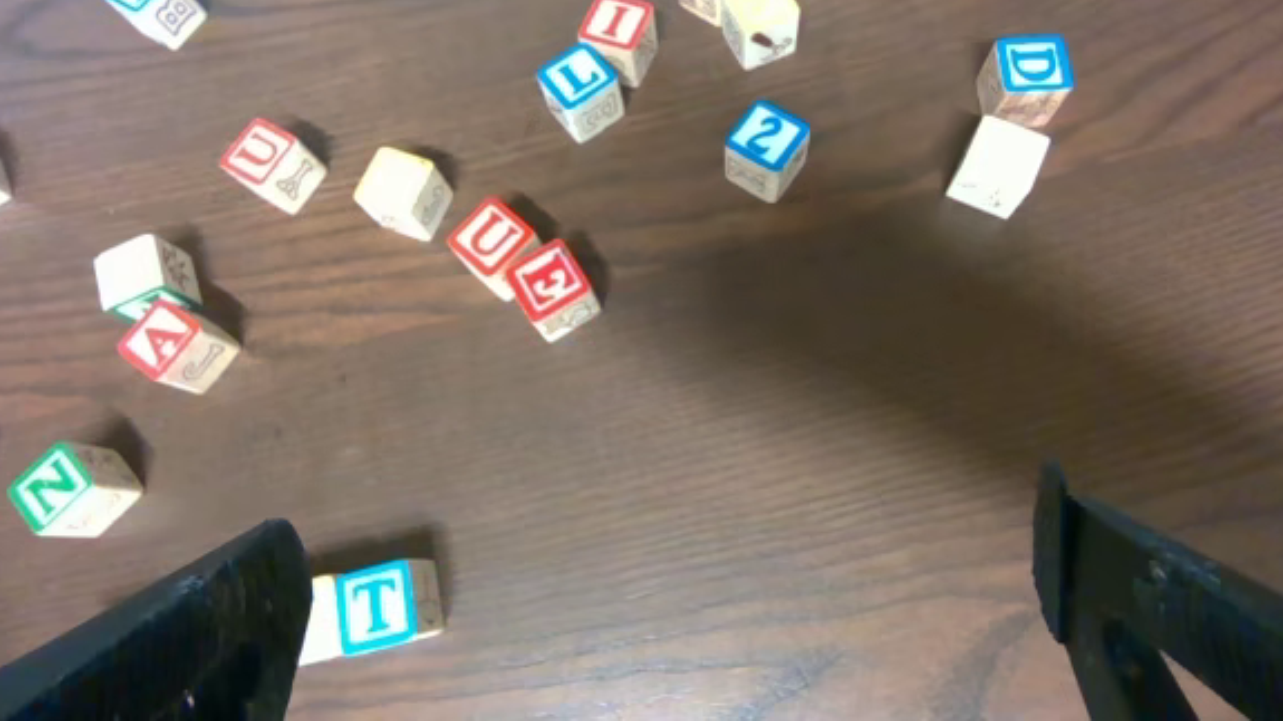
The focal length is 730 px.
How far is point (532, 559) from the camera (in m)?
0.31
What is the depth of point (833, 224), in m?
0.35
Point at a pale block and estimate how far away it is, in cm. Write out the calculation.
Location: (991, 184)
Edges: (981, 208), (1016, 126)
Size in pixels = √((1016 - 981)² + (208 - 126)²) = 89 px
True size ≈ 3.9 cm
Depth = focal length · true size / size in pixels = 730 · 3.9 / 89 = 32.0 cm
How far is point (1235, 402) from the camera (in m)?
0.30
